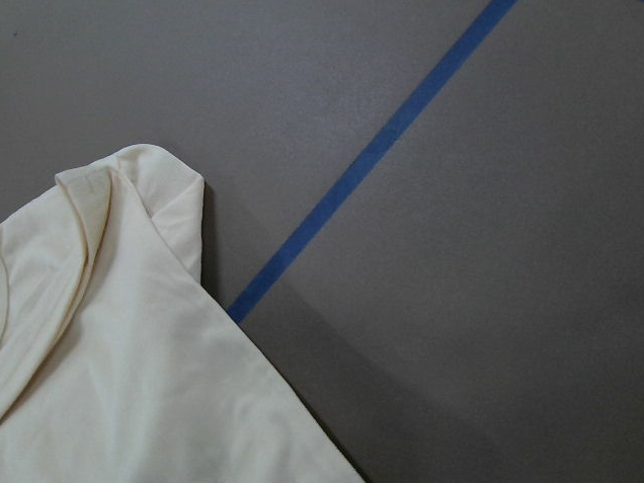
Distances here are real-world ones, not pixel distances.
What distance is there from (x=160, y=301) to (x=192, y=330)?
0.91 inches

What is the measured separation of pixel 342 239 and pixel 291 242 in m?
0.03

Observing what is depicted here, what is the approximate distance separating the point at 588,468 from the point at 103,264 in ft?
0.78

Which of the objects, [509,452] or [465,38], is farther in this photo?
[465,38]

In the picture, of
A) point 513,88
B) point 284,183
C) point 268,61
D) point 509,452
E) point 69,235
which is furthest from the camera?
point 69,235

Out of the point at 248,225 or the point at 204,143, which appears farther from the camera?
the point at 204,143

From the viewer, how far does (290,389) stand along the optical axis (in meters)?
0.20

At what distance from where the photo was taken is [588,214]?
17.7 centimetres

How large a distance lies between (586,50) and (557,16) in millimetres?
22

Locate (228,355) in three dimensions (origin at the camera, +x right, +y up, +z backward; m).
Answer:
(-0.042, -0.051, -0.210)

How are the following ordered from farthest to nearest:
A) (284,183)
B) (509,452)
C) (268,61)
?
(268,61)
(284,183)
(509,452)

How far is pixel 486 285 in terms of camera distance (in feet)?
0.61

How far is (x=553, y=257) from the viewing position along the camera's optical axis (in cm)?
17.8

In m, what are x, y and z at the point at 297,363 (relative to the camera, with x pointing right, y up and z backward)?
(-0.011, -0.054, -0.207)

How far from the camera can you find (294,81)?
250 millimetres

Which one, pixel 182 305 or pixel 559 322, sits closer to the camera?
pixel 559 322

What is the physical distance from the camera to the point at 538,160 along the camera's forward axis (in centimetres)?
19.0

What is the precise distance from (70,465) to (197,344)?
9.0cm

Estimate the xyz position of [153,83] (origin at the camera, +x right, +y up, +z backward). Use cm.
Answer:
(-10.6, 9.9, -29.5)

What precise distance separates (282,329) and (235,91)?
138 mm

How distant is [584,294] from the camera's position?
0.560 ft

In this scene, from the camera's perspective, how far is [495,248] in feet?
0.61

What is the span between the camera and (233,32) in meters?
0.28
